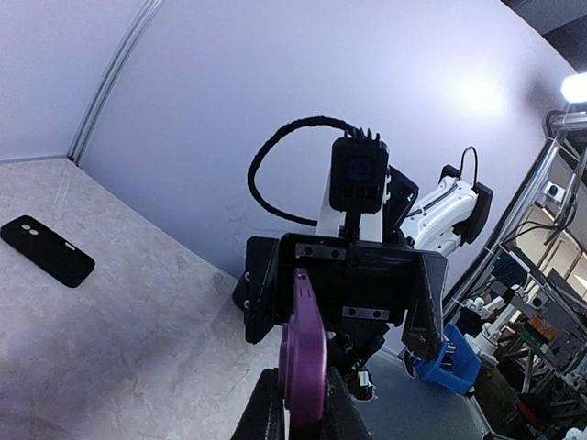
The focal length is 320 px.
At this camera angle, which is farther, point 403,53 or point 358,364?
point 403,53

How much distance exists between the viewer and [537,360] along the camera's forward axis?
9.556 feet

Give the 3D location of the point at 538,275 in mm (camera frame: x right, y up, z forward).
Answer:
(508, -114, 536)

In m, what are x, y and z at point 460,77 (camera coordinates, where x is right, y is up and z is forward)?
(0.380, 0.328, 0.626)

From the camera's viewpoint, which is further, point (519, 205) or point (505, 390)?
point (505, 390)

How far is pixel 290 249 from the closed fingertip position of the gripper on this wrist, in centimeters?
14.1

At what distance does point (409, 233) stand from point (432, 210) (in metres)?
0.066

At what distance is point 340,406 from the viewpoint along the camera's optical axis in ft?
0.225

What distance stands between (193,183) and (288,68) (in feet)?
1.108

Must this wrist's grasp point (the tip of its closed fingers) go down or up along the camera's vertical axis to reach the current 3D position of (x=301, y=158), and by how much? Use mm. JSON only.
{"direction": "up", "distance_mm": 186}

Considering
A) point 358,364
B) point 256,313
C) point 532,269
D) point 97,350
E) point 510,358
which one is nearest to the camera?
point 256,313

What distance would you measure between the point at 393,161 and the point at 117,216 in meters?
0.595

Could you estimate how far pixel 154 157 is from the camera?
719mm

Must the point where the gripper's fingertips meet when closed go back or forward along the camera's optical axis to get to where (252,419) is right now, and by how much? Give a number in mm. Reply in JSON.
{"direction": "back", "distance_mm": 30}

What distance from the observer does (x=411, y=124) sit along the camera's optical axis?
66.0 cm

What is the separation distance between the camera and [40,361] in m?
0.240

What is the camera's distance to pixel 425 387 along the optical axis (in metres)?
0.675

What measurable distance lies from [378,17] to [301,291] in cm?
72.0

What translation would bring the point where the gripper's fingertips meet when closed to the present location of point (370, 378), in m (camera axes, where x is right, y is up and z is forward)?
(0.149, -0.264, 0.490)

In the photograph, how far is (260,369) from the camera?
0.457m

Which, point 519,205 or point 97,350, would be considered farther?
point 519,205

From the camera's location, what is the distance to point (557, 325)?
2.823 m

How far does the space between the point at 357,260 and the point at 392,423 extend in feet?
1.455

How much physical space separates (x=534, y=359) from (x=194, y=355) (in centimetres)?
421.8

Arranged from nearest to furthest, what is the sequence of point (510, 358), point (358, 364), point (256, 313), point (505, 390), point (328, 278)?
point (256, 313), point (328, 278), point (358, 364), point (505, 390), point (510, 358)

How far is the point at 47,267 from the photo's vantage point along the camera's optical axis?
35.0 centimetres

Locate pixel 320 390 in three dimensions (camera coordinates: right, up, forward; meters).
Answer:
(0.006, -0.039, 0.068)
